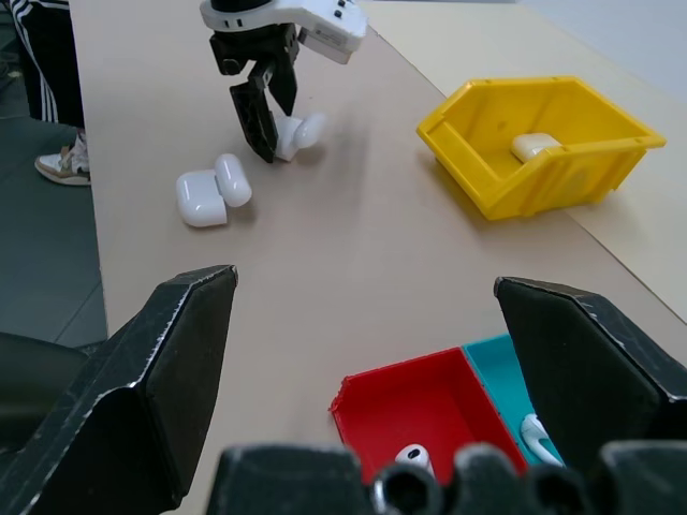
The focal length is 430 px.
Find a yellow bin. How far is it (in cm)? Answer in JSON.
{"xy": [470, 149], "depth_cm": 35.3}
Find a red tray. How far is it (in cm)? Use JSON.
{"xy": [427, 401], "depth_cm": 23.8}
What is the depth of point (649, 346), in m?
0.064
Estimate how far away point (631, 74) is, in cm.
64.9
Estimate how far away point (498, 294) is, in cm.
10.2
